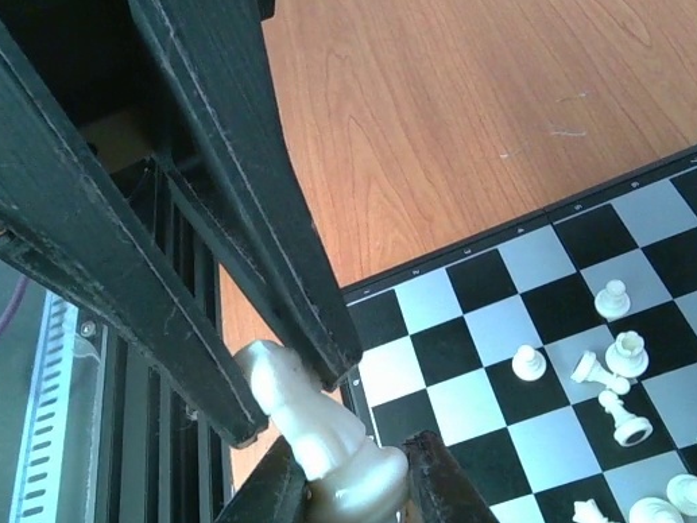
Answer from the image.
Prompt: How far into the scene is the spot at <132, 135>, counting from the camera in millimetres? A rough figure will do.
Response: 121 millimetres.

Prompt: How much more depth does the spot at <190, 495> have than the spot at <630, 341> in millimetres? A rough figure will do.
Response: 93 millimetres.

Prompt: Who's farther from the camera here, the spot at <682, 324> or the spot at <514, 139>?
Response: The spot at <514, 139>.

